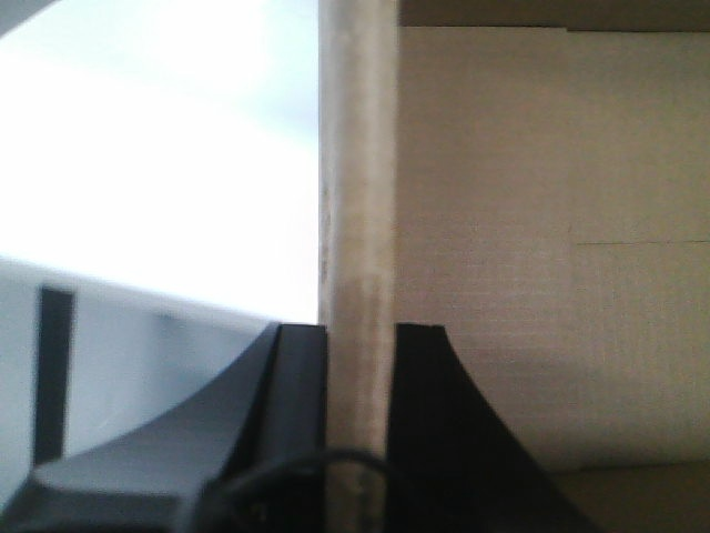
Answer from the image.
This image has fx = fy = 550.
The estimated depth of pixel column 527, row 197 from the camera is 31.0 cm.
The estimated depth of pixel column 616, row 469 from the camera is 30.2 cm.
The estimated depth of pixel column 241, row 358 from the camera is 10.1 cm.
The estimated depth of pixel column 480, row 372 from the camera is 29.7 cm.
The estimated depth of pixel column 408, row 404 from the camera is 8.7 cm.
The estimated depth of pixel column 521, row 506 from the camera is 6.4 cm.
